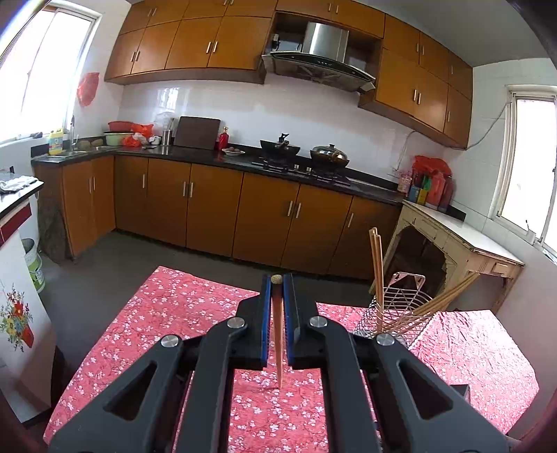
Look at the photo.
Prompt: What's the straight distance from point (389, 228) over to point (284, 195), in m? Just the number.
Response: 0.83

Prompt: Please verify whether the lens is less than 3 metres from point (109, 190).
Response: yes

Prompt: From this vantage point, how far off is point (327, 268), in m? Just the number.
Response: 1.62

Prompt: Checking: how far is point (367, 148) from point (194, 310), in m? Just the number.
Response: 1.94

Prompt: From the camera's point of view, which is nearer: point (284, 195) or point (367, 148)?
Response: point (284, 195)

